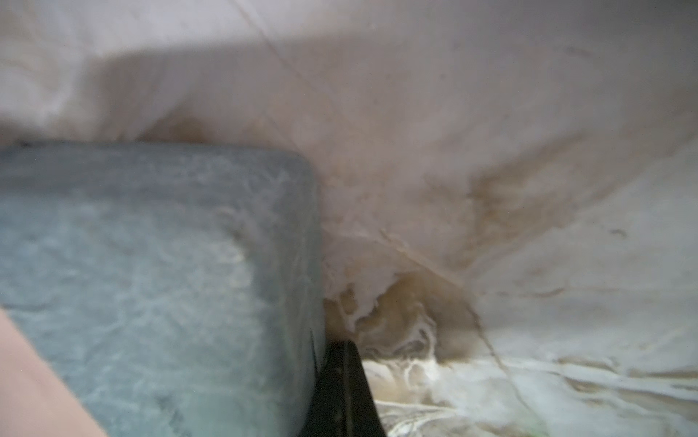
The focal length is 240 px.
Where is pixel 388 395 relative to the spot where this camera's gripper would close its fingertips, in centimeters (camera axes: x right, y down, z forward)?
(1.9, 2.0, 1.0)

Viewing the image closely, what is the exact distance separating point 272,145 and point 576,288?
9.4cm

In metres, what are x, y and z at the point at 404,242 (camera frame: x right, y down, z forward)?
(0.017, 0.007, 0.071)

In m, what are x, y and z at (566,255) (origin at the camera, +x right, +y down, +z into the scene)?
(0.061, 0.010, 0.067)

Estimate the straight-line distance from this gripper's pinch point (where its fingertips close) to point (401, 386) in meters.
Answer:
0.03

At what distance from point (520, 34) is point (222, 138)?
0.07 meters

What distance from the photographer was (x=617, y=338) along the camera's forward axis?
3.04 inches

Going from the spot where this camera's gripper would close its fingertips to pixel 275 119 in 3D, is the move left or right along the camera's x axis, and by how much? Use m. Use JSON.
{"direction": "left", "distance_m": 0.017}

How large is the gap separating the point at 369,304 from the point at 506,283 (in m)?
0.04

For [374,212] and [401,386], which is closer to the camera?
[374,212]

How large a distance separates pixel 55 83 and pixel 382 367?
0.424 feet

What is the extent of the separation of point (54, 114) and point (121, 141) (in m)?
0.02

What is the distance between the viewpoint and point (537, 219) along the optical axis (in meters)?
0.06

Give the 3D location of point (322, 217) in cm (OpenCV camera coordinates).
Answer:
(-0.6, 0.0, 7.0)

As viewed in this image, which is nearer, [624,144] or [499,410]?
[624,144]

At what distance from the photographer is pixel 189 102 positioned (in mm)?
61

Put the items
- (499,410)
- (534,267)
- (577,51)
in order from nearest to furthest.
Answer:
1. (577,51)
2. (534,267)
3. (499,410)

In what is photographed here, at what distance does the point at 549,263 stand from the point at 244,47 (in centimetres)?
9.3

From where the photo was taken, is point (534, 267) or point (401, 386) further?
point (401, 386)

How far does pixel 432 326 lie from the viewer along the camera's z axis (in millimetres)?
84

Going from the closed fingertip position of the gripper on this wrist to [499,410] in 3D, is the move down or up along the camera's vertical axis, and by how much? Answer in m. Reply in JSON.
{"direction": "down", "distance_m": 0.023}

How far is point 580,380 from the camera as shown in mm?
87

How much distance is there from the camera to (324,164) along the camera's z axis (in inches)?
2.50

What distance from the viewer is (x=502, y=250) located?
0.224ft

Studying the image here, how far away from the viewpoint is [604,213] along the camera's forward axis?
6.1cm

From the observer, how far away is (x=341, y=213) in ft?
0.23

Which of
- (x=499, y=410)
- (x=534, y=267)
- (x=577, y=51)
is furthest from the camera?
(x=499, y=410)
